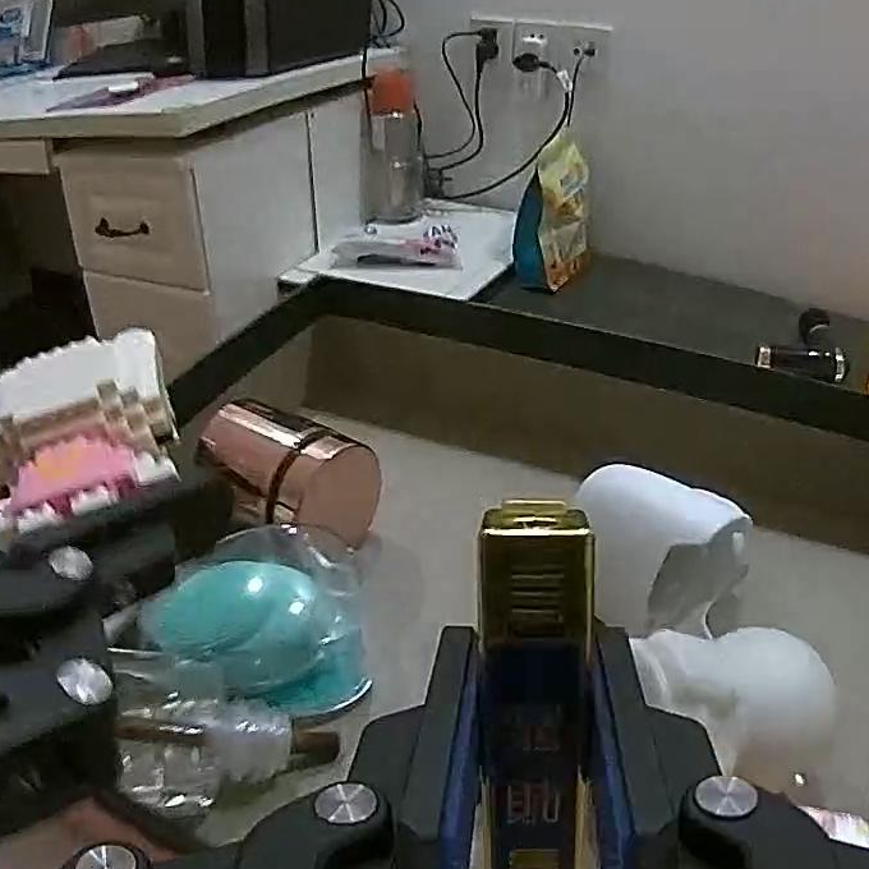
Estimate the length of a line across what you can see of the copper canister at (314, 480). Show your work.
Actual span: about 6.4 cm
Edge pixels: (203, 446), (377, 500)
Span in pixels = sqrt((377 - 203)^2 + (500 - 446)^2) = 182 px
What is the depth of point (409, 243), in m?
1.14
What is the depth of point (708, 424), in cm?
29.6
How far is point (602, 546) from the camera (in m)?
0.23
